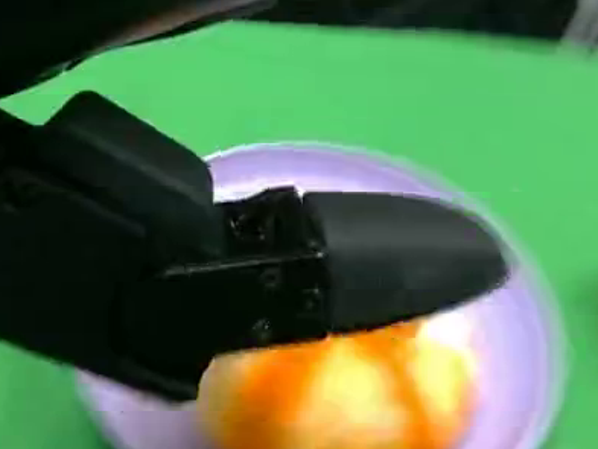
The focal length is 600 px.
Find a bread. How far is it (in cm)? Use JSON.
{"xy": [343, 410], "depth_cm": 18.8}
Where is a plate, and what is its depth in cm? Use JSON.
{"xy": [525, 385], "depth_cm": 23.3}
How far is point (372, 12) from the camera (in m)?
0.907
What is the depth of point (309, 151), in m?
0.330
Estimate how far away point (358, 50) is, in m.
0.520
